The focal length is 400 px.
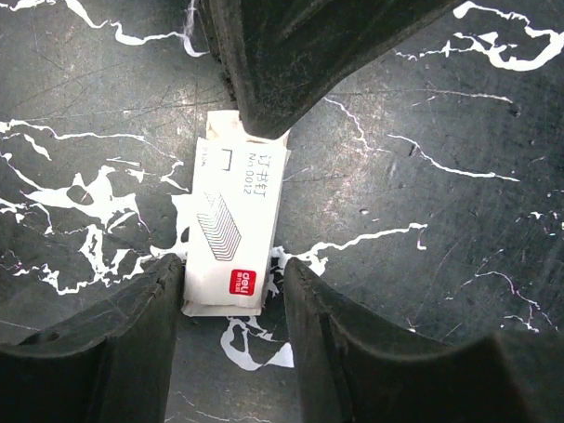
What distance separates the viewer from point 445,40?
152 millimetres

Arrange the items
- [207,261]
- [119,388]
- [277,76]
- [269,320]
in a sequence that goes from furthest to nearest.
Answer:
[269,320] > [207,261] > [277,76] > [119,388]

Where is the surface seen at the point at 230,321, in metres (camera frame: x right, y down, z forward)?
(-0.020, 0.042, 0.153)

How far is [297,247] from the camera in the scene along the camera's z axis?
15.4 cm

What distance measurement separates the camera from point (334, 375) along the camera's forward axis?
0.240ft

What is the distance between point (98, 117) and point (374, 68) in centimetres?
10.1

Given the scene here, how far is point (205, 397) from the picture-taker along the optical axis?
156mm

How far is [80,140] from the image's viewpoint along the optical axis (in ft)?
0.451

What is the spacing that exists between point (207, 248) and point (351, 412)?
0.248ft

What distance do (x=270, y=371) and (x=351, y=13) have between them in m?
0.128

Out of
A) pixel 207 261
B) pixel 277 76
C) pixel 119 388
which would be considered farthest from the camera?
pixel 207 261

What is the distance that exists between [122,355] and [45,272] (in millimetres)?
93

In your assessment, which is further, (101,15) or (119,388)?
(101,15)

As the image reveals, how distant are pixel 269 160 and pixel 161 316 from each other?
0.057m

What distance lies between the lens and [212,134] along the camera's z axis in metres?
0.131

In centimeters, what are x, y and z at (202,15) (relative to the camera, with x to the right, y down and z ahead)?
(-2.8, -6.9, 13.9)

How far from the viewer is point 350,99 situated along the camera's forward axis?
0.492 ft

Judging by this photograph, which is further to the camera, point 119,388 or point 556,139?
point 556,139

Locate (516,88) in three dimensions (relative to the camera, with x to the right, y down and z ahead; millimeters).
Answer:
(86, -45, 158)

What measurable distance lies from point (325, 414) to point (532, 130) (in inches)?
5.39

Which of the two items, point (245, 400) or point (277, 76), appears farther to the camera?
point (245, 400)

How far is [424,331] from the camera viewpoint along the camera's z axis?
0.542 ft

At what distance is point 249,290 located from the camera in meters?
0.132
